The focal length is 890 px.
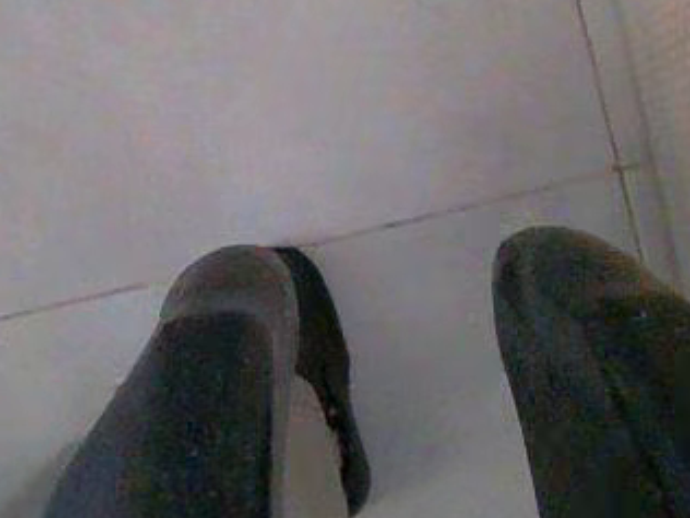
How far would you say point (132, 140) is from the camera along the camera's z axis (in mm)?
616

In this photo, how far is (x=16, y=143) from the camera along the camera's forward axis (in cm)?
61.4

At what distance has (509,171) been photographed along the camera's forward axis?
620mm

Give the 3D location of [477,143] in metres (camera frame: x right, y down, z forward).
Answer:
(0.090, -0.080, 0.618)

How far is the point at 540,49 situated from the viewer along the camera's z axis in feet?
2.006

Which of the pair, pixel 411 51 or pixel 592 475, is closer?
pixel 592 475

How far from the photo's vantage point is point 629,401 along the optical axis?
0.070 meters

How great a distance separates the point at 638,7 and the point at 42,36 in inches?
15.95

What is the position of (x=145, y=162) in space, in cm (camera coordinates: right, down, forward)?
(-14.2, -6.8, 61.7)

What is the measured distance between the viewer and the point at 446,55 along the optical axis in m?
0.611

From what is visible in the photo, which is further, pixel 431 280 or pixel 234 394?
pixel 431 280

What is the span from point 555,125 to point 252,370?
0.574 meters

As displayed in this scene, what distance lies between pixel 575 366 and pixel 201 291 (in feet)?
0.114

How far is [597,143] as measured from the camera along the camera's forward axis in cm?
61.7

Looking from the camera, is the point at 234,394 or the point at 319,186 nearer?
the point at 234,394

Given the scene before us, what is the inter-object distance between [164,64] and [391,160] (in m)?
0.174

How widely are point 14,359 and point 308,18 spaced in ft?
1.068

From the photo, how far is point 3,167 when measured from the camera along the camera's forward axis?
616 mm

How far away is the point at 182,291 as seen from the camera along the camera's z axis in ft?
0.290

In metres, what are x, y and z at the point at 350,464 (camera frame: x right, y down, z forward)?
(0.003, 0.142, 0.627)

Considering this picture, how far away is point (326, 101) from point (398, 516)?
0.296 meters
